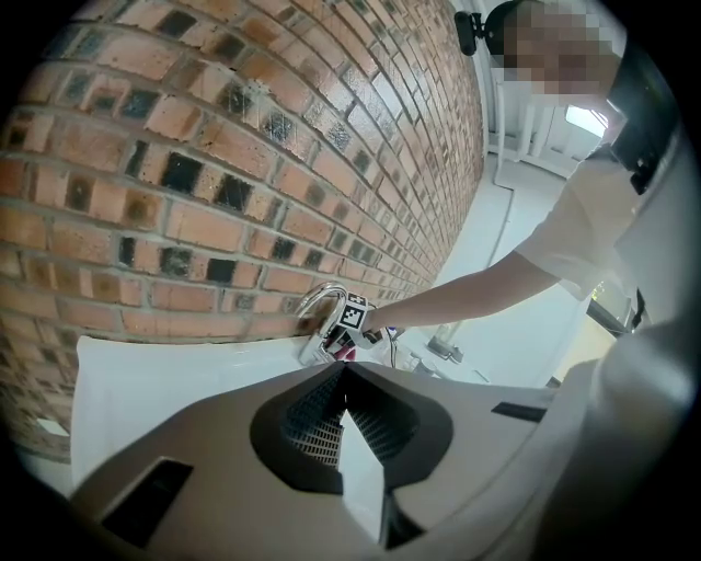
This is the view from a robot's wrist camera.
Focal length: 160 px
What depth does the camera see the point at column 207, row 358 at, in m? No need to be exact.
Approx. 0.25m.
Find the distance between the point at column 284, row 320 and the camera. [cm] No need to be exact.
Approx. 39cm.
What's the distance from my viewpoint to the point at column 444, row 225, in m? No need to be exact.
Approx. 0.92m.
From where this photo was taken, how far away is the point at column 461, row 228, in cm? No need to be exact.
Approx. 139cm.
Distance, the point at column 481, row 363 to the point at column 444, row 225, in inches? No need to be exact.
Approx. 50in.
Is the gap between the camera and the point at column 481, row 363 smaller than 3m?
Yes.
